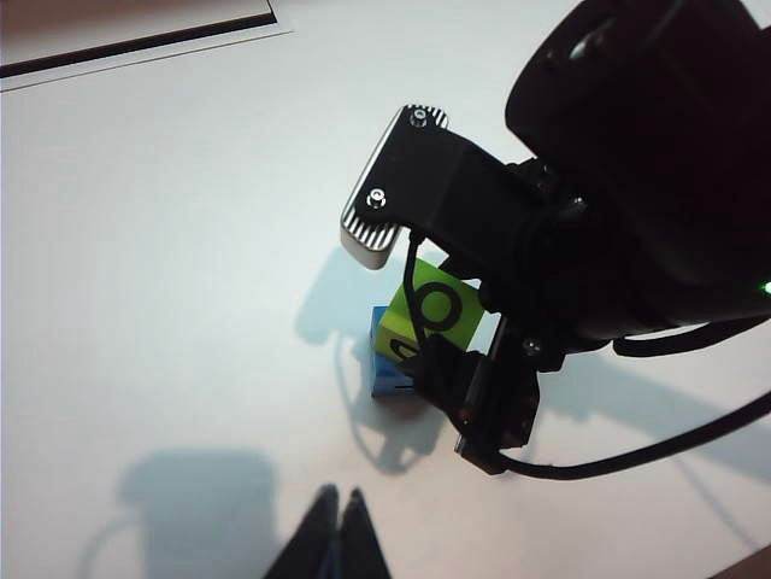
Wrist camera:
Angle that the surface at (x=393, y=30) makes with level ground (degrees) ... 0
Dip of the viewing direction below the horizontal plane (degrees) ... 66
